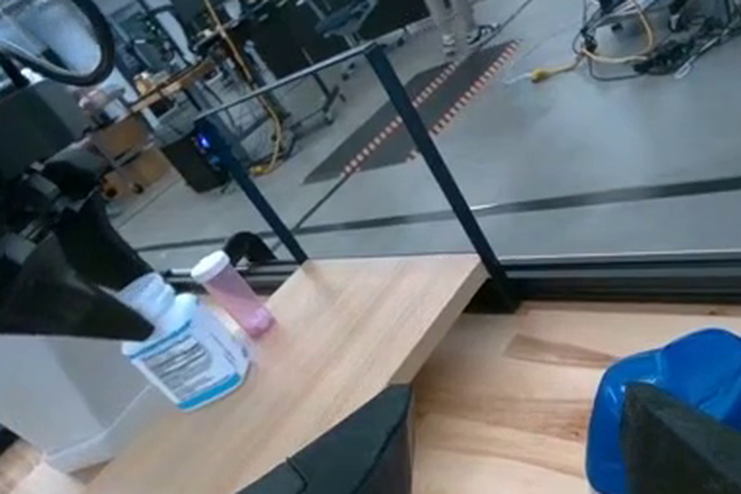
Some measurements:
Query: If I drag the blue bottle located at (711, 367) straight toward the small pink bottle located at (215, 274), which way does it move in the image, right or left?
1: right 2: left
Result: 2
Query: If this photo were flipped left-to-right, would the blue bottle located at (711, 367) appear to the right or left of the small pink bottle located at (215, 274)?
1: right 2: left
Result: 2
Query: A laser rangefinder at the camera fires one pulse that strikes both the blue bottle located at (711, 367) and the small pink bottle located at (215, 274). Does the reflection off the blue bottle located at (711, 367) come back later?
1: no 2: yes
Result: 1
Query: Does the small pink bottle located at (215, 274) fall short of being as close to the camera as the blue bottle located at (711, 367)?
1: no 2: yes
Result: 2
